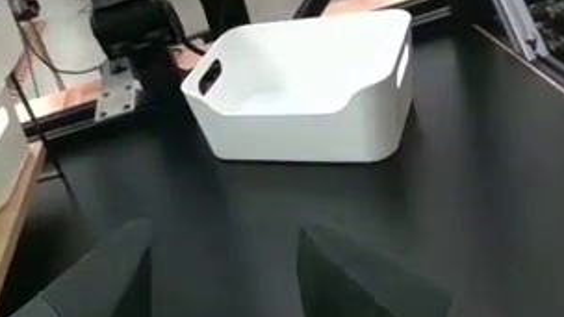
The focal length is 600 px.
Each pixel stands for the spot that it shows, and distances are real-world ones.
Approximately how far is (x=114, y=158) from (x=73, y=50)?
1.859ft

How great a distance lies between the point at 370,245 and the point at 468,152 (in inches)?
5.01

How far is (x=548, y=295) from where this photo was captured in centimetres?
40.0

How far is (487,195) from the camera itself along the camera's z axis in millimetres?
480

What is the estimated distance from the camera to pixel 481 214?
1.526 ft

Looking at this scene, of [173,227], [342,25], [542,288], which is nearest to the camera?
[542,288]

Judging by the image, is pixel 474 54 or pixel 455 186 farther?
pixel 474 54

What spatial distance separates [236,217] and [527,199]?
0.717 feet

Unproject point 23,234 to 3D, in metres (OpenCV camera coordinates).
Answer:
(-0.253, 0.075, 0.558)

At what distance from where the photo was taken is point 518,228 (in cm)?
44.7

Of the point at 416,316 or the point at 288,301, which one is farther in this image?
the point at 288,301

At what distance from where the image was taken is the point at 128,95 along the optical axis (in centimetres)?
69.8

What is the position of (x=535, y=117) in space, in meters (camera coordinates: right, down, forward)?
(0.206, -0.035, 0.543)

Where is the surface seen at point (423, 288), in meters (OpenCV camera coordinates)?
(0.018, 0.017, 0.083)

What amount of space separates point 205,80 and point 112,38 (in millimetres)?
128

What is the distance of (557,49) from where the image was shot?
2.440 ft

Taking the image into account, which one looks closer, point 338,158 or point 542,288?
point 542,288

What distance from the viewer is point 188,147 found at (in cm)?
61.9

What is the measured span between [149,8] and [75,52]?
55.2 cm

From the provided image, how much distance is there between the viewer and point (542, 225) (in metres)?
0.446

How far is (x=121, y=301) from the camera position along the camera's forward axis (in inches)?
2.87

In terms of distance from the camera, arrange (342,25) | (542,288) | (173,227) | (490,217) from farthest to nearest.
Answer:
(342,25)
(173,227)
(490,217)
(542,288)

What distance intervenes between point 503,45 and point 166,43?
0.350 metres
